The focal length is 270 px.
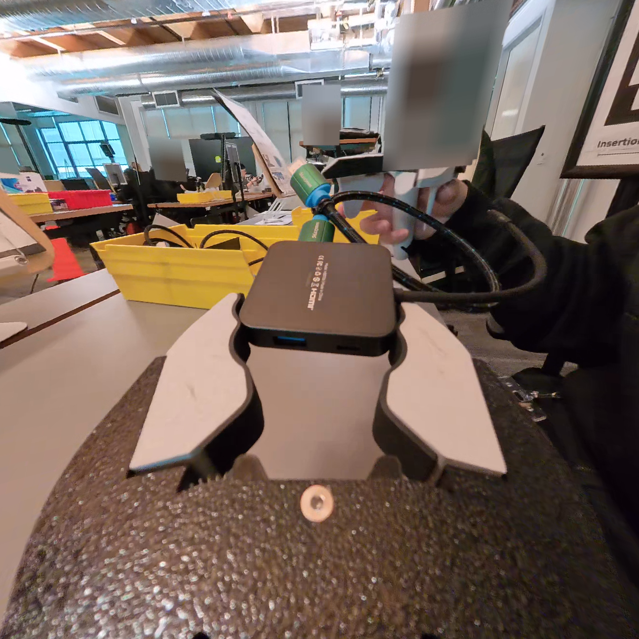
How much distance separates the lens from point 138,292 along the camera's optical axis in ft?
1.514

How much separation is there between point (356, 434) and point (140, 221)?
5.312 metres

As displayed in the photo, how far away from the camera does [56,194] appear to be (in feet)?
5.620

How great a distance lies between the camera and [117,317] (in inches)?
16.59

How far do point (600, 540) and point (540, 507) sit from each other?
247 mm

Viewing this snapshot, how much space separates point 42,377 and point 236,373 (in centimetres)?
35.5

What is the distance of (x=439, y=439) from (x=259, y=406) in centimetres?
4.8

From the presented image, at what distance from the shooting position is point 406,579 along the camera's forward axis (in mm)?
41

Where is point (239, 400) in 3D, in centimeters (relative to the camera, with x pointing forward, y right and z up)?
(7.2, -2.2, -2.2)

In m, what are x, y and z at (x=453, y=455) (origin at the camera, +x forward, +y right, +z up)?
(0.061, 0.030, -0.031)

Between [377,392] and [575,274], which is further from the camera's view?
[575,274]

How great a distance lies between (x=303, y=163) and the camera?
0.177 m

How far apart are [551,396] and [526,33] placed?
509.5 centimetres

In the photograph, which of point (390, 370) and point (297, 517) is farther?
point (390, 370)

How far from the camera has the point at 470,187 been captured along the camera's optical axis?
294 mm

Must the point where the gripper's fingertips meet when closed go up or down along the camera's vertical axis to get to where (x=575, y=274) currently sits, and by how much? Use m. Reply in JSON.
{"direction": "up", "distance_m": 0.042}

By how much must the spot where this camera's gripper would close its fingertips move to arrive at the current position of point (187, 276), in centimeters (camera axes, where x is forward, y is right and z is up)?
(26.6, -20.0, 5.5)

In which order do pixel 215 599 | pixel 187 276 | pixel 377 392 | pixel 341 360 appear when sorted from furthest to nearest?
pixel 187 276
pixel 341 360
pixel 377 392
pixel 215 599

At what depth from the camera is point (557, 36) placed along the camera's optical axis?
8.907ft

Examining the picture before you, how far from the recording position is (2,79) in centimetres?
485.4

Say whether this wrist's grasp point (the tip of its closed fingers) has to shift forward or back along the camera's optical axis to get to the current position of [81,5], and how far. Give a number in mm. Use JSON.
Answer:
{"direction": "forward", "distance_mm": 2673}

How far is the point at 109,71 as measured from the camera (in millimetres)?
4873

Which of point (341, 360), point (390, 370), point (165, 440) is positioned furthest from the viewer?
point (341, 360)

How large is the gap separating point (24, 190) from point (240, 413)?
8.805 feet

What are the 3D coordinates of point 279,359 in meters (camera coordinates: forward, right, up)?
(0.310, -0.047, -0.046)

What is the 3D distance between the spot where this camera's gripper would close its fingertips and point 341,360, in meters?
0.172

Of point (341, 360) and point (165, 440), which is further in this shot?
point (341, 360)
